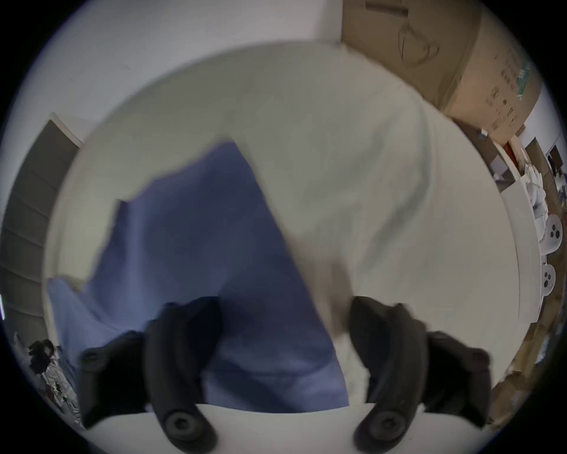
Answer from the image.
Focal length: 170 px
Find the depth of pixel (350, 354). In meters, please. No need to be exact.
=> Approximately 0.09 meters.
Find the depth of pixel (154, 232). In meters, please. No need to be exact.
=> Approximately 0.12 meters.
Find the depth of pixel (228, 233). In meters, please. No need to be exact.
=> Approximately 0.12 meters.
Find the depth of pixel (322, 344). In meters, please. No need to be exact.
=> Approximately 0.09 meters.
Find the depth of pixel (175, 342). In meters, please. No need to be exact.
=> Approximately 0.05 meters.
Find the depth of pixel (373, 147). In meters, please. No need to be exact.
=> Approximately 0.14 meters.
